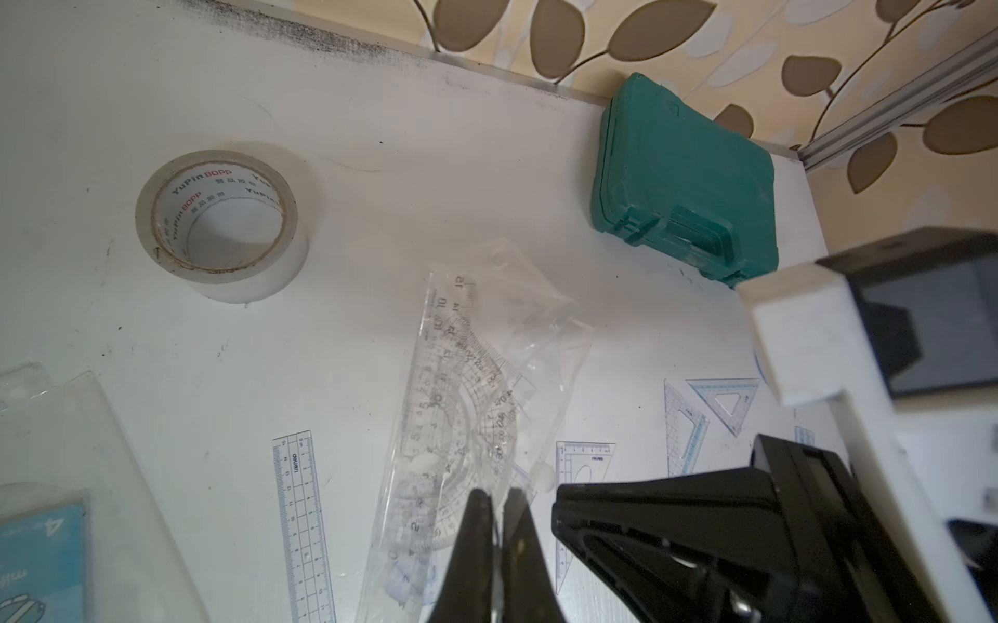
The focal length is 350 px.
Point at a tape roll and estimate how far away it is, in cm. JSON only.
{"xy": [216, 211], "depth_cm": 28.8}
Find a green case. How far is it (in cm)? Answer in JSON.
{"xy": [684, 178], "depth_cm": 40.3}
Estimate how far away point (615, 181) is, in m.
0.377
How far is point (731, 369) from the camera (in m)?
0.432
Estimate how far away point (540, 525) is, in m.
0.312
